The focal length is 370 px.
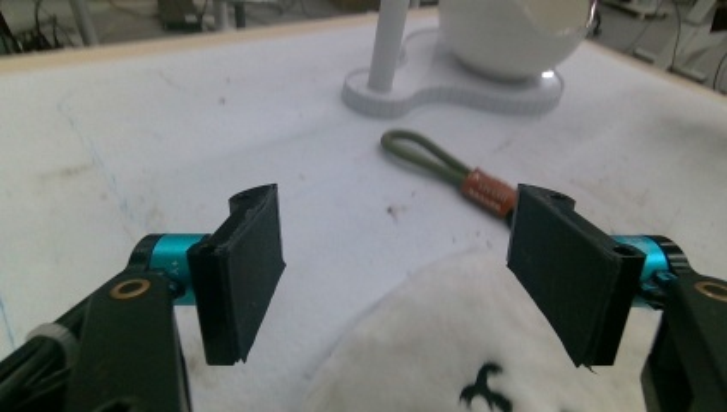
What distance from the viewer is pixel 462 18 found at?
0.319 metres

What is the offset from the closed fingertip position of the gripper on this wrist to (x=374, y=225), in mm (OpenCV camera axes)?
(-4, 4, 95)

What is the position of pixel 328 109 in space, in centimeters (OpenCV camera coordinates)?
(-2.8, -7.6, 29.2)

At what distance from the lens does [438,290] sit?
0.602 feet

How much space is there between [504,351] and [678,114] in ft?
1.325

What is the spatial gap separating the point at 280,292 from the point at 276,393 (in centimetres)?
4.4

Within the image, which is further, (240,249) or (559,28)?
(559,28)

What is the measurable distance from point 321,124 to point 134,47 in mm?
188

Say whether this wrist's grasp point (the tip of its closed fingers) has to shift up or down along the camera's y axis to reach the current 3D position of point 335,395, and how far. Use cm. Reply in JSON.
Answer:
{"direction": "down", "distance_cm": 6.4}

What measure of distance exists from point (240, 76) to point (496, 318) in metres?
0.266

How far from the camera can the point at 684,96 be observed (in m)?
0.447

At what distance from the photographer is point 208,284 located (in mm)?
73

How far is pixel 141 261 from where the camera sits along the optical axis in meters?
0.079

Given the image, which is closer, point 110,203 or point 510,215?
point 110,203

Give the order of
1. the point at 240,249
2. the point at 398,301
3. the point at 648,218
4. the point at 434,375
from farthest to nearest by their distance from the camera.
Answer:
the point at 648,218
the point at 398,301
the point at 434,375
the point at 240,249

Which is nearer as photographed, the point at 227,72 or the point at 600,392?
the point at 600,392

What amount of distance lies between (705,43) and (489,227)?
10.677 ft

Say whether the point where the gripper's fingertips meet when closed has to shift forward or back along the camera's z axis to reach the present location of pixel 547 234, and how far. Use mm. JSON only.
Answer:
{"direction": "back", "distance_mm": 22}

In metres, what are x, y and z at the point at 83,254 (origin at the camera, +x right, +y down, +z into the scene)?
(-0.127, 0.022, 0.167)

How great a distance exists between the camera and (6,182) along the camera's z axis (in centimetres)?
18.9

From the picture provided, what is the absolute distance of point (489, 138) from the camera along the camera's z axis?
299 millimetres

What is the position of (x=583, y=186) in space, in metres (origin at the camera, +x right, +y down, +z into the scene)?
(0.161, -0.015, 0.270)

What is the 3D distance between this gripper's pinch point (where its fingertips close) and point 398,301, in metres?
0.073

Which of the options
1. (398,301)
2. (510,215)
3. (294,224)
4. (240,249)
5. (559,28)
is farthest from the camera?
(559,28)

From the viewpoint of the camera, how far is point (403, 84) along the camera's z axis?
314mm

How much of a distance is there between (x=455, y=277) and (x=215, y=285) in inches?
5.59

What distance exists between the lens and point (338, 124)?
0.278 meters
